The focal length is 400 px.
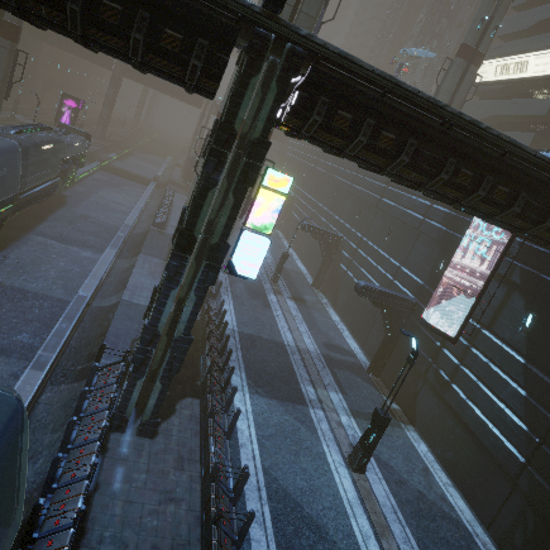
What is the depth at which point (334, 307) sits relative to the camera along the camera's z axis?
3170 centimetres

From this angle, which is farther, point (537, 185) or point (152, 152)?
point (152, 152)

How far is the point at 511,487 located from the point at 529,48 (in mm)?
37935

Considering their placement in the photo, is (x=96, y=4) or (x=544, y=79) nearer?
(x=96, y=4)

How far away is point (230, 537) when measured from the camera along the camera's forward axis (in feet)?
35.4

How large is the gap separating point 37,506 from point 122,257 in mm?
19820

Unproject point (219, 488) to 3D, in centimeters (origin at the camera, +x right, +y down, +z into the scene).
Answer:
(-153, 580, 1172)

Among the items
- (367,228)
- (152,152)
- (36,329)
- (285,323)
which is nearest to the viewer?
(36,329)

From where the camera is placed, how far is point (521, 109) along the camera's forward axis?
3432cm

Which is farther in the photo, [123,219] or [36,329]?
[123,219]

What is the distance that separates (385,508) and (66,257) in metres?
20.8

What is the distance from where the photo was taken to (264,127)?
1006cm

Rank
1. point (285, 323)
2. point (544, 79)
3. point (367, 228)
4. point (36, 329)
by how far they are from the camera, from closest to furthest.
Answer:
point (36, 329) → point (285, 323) → point (367, 228) → point (544, 79)

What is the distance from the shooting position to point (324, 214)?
38.4 meters

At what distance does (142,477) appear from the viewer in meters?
11.8

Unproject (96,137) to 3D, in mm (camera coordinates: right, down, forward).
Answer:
(-26557, -20660, 58627)

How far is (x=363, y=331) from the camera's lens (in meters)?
26.8

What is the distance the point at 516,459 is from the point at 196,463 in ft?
36.5

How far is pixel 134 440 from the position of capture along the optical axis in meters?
12.8

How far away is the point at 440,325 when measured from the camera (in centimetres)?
2010

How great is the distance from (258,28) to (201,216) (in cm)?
484

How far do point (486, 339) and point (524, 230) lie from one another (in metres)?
6.26

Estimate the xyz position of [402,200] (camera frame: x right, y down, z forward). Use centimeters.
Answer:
(843, -501, 2634)
